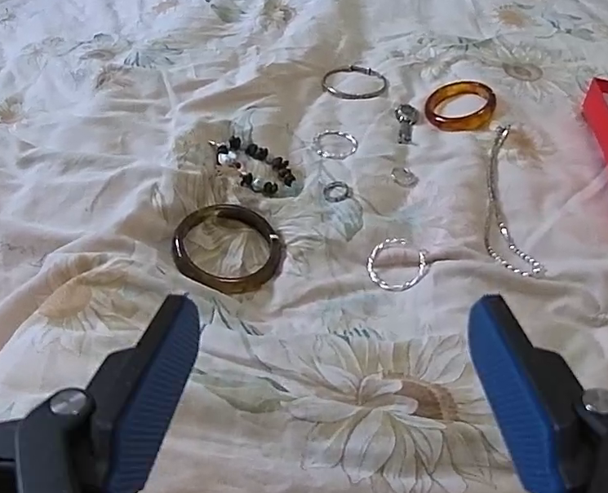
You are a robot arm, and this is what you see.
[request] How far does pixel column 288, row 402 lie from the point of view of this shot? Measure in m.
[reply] 0.232
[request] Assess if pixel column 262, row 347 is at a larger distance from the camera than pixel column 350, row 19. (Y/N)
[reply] N
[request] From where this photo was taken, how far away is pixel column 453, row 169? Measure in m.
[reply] 0.415
